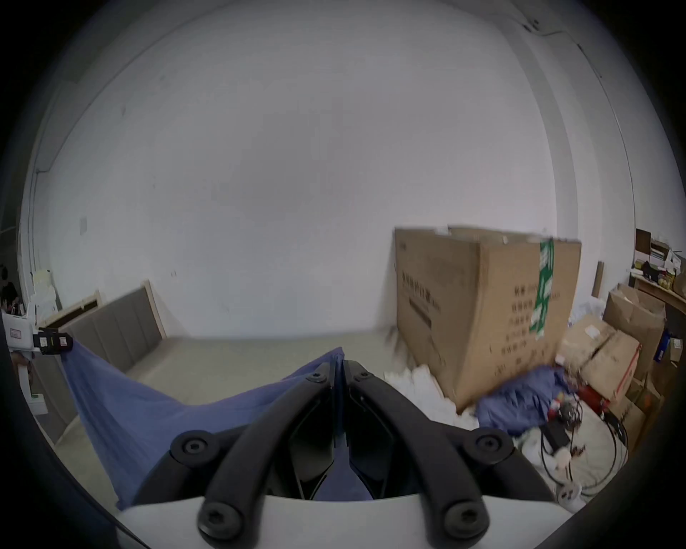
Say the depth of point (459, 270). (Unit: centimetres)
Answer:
About 41.3 cm from the camera.
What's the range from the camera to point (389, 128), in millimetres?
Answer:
Somewhere near 808 mm.
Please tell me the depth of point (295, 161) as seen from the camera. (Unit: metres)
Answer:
Depth: 0.836 m.
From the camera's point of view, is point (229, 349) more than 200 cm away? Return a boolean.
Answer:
false
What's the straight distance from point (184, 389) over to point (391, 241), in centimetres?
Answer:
Estimated: 112.8 cm.
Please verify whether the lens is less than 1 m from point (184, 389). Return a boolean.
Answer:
true
